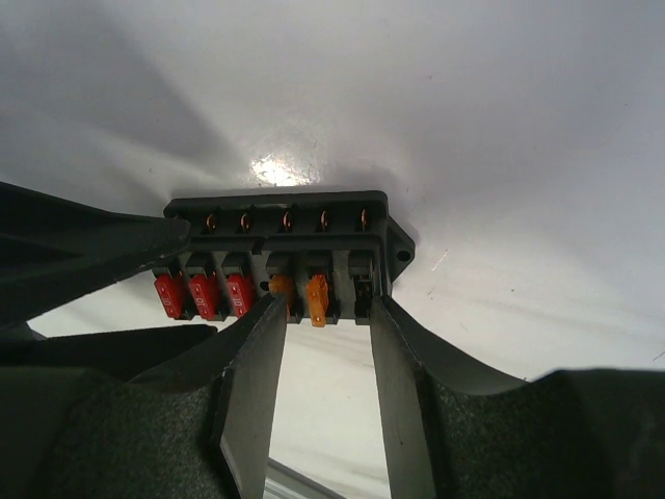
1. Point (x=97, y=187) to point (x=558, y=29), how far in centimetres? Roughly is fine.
19 cm
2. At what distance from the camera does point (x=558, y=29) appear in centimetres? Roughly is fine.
11 cm
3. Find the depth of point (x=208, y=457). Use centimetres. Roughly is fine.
6 cm
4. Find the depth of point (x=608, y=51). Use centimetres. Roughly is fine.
11 cm
